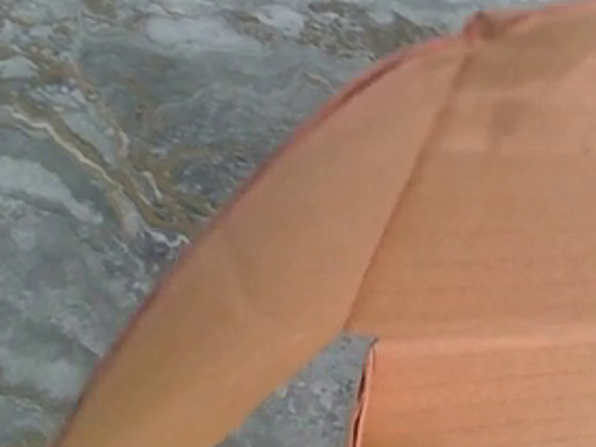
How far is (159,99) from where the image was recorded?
261 mm

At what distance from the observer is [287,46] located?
0.934 feet

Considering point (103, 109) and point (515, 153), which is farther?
point (103, 109)

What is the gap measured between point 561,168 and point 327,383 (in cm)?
17.0

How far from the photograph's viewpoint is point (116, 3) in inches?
10.76

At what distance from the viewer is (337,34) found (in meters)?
0.29

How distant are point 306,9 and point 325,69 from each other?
0.089 feet

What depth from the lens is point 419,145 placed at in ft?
0.21

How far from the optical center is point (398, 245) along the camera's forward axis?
0.07 m

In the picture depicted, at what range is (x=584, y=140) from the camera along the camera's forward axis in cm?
6.7

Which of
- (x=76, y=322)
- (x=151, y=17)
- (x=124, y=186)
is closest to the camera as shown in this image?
(x=76, y=322)

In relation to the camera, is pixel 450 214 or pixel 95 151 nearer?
pixel 450 214

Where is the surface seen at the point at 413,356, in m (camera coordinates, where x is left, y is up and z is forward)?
(-0.012, -0.014, 0.084)

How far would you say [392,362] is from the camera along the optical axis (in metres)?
0.08

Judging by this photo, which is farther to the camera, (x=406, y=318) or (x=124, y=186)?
(x=124, y=186)

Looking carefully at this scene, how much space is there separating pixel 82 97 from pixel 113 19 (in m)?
0.03

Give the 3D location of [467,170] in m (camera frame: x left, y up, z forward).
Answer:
(-0.014, 0.004, 0.067)

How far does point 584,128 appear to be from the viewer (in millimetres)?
66

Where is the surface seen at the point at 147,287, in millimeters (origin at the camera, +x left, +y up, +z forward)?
(42, -18, 230)

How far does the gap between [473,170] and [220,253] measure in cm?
2.2

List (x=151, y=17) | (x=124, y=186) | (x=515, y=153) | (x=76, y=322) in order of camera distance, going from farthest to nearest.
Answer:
1. (x=151, y=17)
2. (x=124, y=186)
3. (x=76, y=322)
4. (x=515, y=153)

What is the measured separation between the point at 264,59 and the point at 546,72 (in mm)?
224

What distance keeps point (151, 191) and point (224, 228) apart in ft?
0.59
